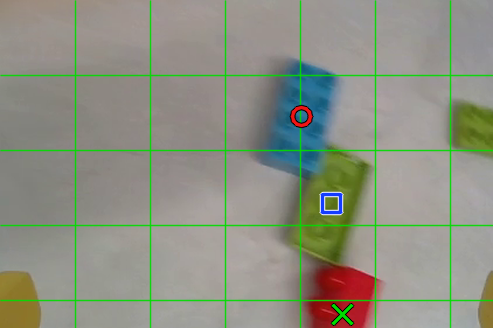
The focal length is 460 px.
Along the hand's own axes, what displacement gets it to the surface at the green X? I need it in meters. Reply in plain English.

Approximately 0.043 meters to the right, 0.113 meters down and 0.095 meters forward.

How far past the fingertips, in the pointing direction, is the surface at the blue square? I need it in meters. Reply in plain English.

Approximately 0.150 meters.

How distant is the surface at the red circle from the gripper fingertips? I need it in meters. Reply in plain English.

Around 0.180 meters to the surface at the red circle.

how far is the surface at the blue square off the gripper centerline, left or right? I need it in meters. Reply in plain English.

Best guess: 0.044 meters to the right.

